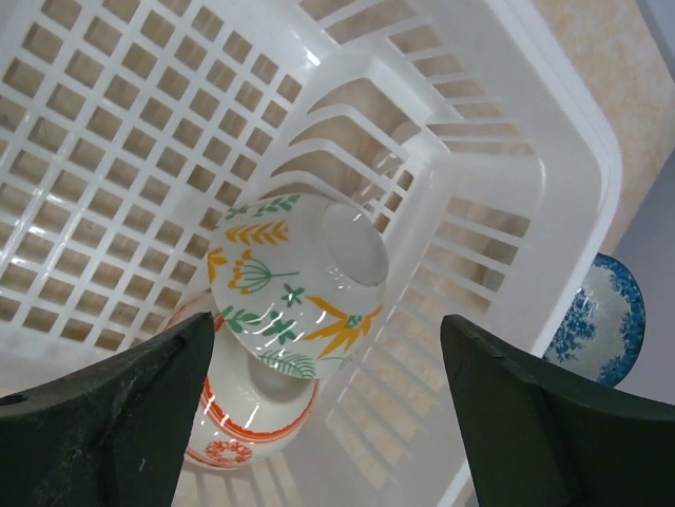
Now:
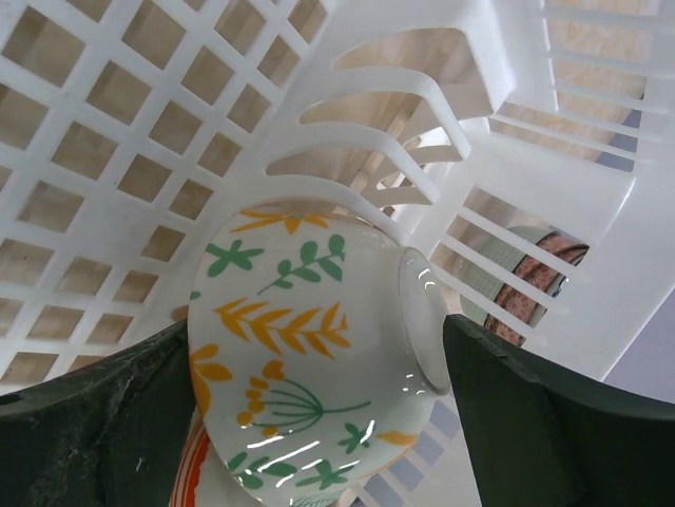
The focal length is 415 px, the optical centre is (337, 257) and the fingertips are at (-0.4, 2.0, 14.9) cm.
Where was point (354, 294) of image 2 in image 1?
[295, 217]
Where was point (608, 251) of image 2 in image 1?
[542, 222]
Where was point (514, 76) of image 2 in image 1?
[426, 104]
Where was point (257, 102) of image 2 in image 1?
[264, 138]
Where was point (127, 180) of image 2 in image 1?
[192, 178]
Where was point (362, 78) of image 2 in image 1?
[320, 115]
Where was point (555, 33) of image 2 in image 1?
[421, 69]
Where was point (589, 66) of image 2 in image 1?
[450, 82]
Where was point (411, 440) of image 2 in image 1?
[342, 317]
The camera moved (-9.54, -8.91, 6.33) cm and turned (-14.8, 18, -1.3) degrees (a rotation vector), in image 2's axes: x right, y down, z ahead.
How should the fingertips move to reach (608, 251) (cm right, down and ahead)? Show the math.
In image 1: (542, 222)
Lens distortion: small
Corrected for the turn = (542, 222) rotated by (14.8, -18, 1.3) degrees = (405, 121)
Shift in x = 405 − 608 = -203 px
Pixels from centre = 405 − 337 = 68 px
Depth = (focal length × move right − pixels from centre × move ahead) / shift = (415 × (-9.54) − 68 × 6.33) / (-203) = (-3959.1 − 430.44) / (-203) = -4389.54 / (-203) = 21.6 cm
Right of the camera ≈ 14.3 cm
Down from the camera ≈ -0.3 cm
From the fingertips = (right, down, depth) − fingertips = (14.3, -0.3, 21.6) − (-0.4, 2.0, 14.9) = (14.7, -2.3, 6.7) cm
Between the fingers? no
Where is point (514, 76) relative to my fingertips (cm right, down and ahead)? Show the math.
In image 1: (426, 104)
Lens distortion: small
Corrected for the turn = (426, 104) rotated by (14.8, -18, 1.3) degrees = (302, -29)
Shift in x = 302 − 514 = -212 px
Pixels from centre = 302 − 337 = -35 px
Depth = (focal length × move right − pixels from centre × move ahead) / shift = (415 × (-9.54) − (-35) × 6.33) / (-212) = (-3959.1 − (-221.55)) / (-212) = -3737.55 / (-212) = 17.6 cm
Right of the camera = (x − centre x) × depth / focal length = (514 − 337) × 17.6 / 415 = 7.5 cm
Down from the camera = (y − centre y) × depth / focal length = (76 − 257) × 17.6 / 415 = -7.7 cm
From the fingertips = (right, down, depth) − fingertips = (7.5, -7.7, 17.6) − (-0.4, 2.0, 14.9) = (7.9, -9.7, 2.7) cm
Between the fingers? no
